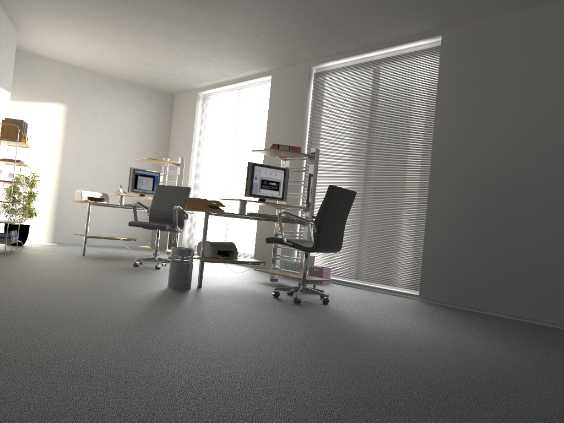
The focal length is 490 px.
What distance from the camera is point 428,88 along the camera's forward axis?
218 inches

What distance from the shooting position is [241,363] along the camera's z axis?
2.26 metres

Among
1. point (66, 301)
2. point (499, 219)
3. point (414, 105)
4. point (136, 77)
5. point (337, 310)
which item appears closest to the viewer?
point (66, 301)

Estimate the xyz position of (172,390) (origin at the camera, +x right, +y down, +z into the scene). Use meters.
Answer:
(-0.41, 0.67, 1.82)

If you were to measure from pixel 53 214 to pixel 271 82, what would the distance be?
13.6 ft

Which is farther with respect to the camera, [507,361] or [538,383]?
[507,361]

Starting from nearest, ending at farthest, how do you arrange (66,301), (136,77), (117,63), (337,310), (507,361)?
(507,361)
(66,301)
(337,310)
(117,63)
(136,77)

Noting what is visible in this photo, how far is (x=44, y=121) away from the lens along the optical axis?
785cm

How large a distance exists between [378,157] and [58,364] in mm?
4653

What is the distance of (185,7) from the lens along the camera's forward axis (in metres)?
5.47

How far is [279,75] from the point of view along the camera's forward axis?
729 cm

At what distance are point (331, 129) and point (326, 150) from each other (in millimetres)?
279

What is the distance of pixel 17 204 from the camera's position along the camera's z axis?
25.1 feet

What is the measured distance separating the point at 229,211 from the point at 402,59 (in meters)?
3.62

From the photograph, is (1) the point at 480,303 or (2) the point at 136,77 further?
(2) the point at 136,77

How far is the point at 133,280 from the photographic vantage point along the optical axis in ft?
15.4

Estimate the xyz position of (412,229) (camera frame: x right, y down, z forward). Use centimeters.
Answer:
(147, 21, 551)

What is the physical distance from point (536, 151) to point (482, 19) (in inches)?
60.7

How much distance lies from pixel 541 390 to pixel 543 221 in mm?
2577

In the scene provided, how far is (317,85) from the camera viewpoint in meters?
6.80

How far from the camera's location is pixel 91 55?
754 centimetres

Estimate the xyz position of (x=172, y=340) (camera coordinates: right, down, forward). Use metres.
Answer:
(-0.57, 0.68, 2.56)

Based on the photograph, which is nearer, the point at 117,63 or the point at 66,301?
the point at 66,301
